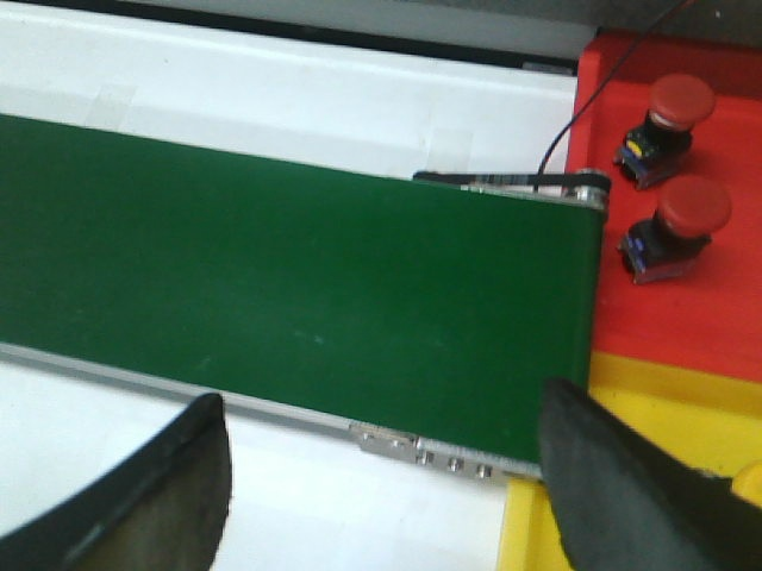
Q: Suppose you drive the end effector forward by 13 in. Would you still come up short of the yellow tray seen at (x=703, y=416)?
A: no
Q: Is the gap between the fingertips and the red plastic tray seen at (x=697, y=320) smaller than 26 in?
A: yes
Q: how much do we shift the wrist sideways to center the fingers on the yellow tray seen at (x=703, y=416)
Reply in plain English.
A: From here, 7.3 in right.
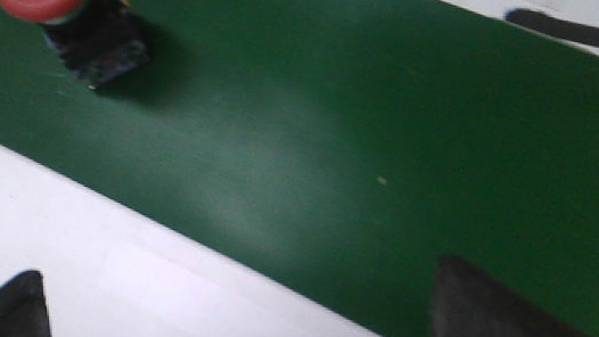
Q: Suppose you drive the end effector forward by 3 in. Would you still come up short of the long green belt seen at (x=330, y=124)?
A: yes
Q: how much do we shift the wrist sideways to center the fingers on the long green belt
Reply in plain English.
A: From here, 1.6 in right.
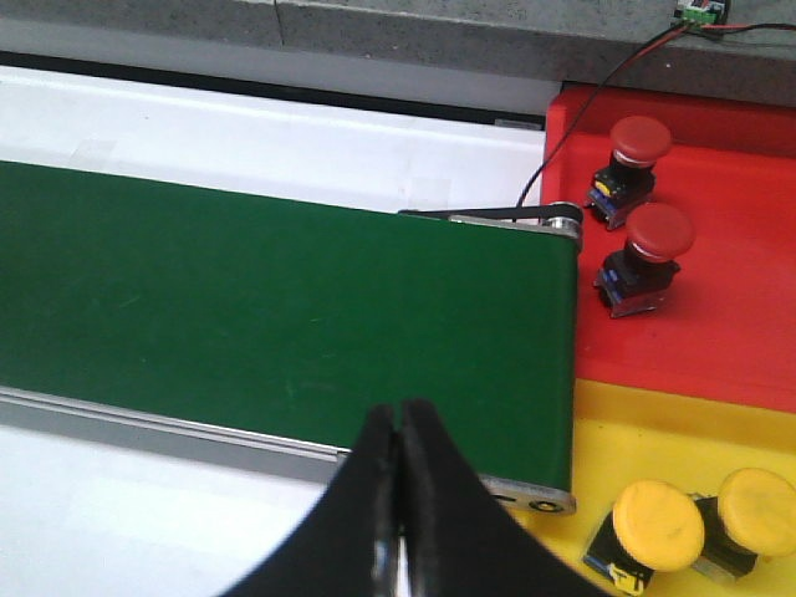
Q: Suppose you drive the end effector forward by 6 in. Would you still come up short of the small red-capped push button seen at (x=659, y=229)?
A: yes
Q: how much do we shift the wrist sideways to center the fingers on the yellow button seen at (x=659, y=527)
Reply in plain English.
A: From here, 4.3 in right.
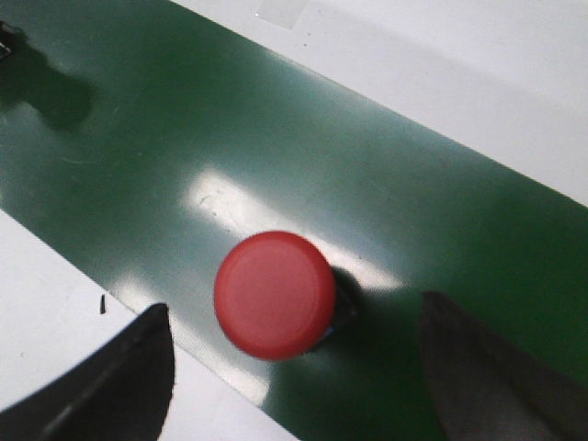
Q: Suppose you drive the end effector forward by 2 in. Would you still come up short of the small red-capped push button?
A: no
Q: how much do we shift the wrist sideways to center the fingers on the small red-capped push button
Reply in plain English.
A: From here, 0.3 in left.
